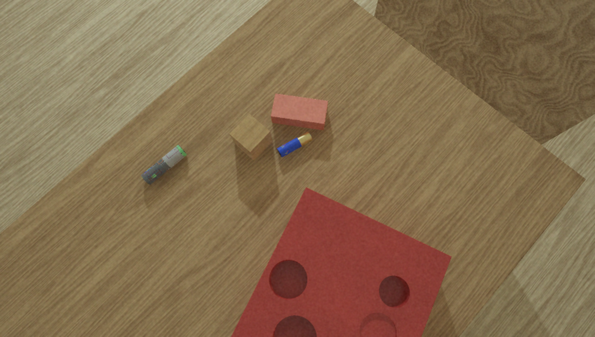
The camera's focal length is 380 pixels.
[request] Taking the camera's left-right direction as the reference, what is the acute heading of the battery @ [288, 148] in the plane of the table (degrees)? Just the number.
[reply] 30
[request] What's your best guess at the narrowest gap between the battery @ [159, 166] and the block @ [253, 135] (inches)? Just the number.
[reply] 2.6
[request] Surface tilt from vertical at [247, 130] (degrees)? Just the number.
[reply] 90
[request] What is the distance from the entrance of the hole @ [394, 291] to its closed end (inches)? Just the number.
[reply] 0.7
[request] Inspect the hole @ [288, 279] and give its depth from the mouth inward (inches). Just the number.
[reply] 0.8
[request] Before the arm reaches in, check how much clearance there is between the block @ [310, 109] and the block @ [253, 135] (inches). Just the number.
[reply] 0.8
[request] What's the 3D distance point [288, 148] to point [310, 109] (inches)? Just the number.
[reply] 2.4
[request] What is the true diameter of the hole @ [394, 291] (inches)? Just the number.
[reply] 1.3
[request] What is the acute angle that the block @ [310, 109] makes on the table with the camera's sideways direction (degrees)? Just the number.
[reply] 9
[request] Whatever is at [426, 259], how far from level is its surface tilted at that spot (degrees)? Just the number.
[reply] 0
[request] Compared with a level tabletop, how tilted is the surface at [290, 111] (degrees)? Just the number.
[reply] 0
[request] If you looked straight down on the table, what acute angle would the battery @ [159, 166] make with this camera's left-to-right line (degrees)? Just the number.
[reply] 42
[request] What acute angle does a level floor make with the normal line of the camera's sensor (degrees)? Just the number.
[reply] 74
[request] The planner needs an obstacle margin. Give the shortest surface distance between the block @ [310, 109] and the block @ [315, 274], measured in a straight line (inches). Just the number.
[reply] 4.0
